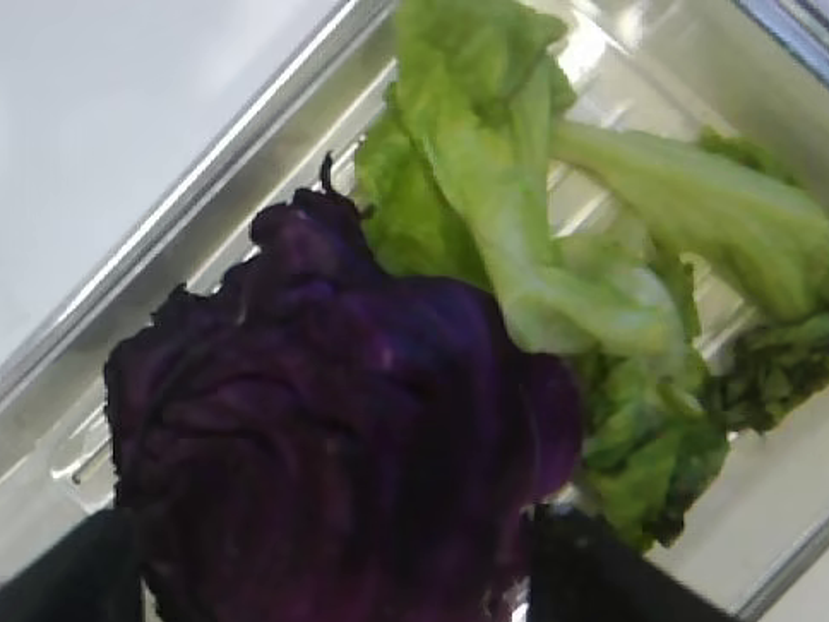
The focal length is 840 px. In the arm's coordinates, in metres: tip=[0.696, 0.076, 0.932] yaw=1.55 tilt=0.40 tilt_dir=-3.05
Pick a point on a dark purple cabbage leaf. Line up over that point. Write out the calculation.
Dark purple cabbage leaf: pixel (336, 429)
Where the gripper would land: (343, 517)
Gap right in the picture ≈ -0.001 m
Gap up in the picture ≈ 0.018 m
Picture right, in the arm's axes = (cos(yaw), sin(yaw)) = (cos(1.55), sin(1.55)) = (0.021, 1.000)
Picture up, in the arm's axes = (-sin(yaw), cos(yaw)) = (-1.000, 0.021)
Move = gap right × picture right + gap up × picture up = -0.001 × (0.021, 1.000) + 0.018 × (-1.000, 0.021) = (-0.018, -0.001) m
Target = tip + move = (0.696, 0.076) + (-0.018, -0.001) = (0.678, 0.075) m
Distance to move = √((-0.018)² + (-0.001)²) = 0.018 m
Lined up before moving (within 0.02 m)? 0.018 < 0.02, so yes
